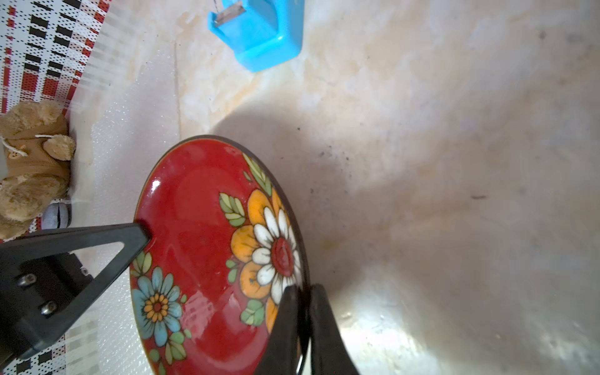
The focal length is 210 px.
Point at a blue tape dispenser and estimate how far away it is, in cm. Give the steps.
Pixel: (257, 26)
Edges: (217, 36), (302, 36)
Apparent size = 302 - 217 = 85 px
Real size ≈ 5.4 cm
Depth = focal length · real size / apparent size = 210 · 5.4 / 85 = 13.3 cm
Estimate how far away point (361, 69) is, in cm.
12.0
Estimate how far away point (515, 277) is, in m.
0.083
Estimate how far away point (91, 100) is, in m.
0.445
